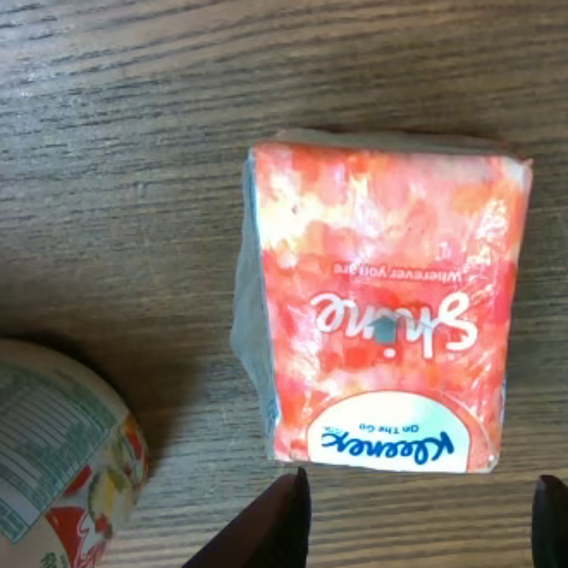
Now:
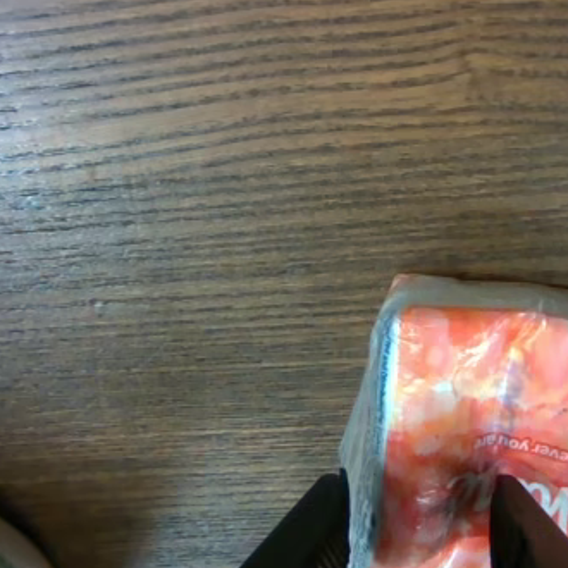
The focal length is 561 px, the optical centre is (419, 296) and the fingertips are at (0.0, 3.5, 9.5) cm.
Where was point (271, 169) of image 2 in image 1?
[272, 61]
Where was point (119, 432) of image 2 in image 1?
[167, 294]
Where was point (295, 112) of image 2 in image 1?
[289, 8]
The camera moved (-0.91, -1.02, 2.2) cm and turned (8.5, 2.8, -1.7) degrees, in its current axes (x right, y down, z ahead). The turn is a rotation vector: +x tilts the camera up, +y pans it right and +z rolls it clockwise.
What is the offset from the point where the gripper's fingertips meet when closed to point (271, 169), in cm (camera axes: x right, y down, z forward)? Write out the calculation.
In image 1: (272, 61)
Lens distortion: small, but the point shifts too little to triangulate reliably
Estimated depth: about 10.2 cm
Right of the camera = (x - centre x) * depth / focal length = (271 - 419) * 10.2 / 561 = -2.7 cm
Down from the camera = (y - centre y) * depth / focal length = (169 - 296) * 10.2 / 561 = -2.3 cm
From the fingertips = (right, down, depth) - fingertips = (-2.7, -2.3, 10.2) - (0.0, 3.5, 9.5) = (-2.7, -5.8, 0.7) cm
If I closed now, would that point be between the fingertips? no
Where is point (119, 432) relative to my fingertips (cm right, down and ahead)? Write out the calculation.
In image 1: (167, 294)
Lens distortion: small
Without the rotation = (167, 294) rotated by (-8.5, -2.8, 1.7) degrees = (130, 371)
Parallax in y = 371 - 432 = -61 px
Pixels from centre = 371 - 296 = 75 px
Depth = (focal length * move down - pixels from centre * move ahead) / parallax = (561 * (-1.02) - 75 * 2.2) / (-61) = (-572.22 - 165) / (-61) = -737.22 / (-61) = 12.1 cm
Right of the camera = (x - centre x) * depth / focal length = (119 - 419) * 12.1 / 561 = -6.5 cm
Down from the camera = (y - centre y) * depth / focal length = (432 - 296) * 12.1 / 561 = 2.9 cm
From the fingertips = (right, down, depth) - fingertips = (-6.5, 2.9, 12.1) - (0.0, 3.5, 9.5) = (-6.5, -0.6, 2.6) cm
If I closed now, would that point be between the fingertips? no
